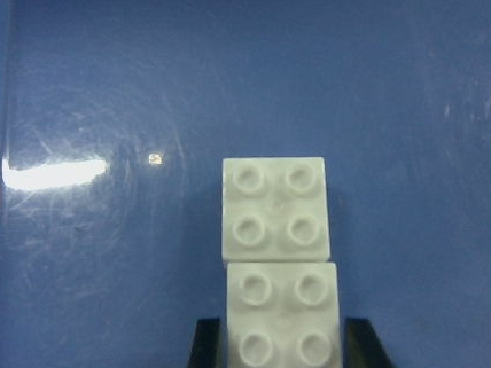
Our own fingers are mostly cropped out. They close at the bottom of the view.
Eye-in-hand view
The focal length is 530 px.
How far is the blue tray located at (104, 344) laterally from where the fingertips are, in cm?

5.6 centimetres left.

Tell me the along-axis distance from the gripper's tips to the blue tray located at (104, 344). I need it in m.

0.009 metres.

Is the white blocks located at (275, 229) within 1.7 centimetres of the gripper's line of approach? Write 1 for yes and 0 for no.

0

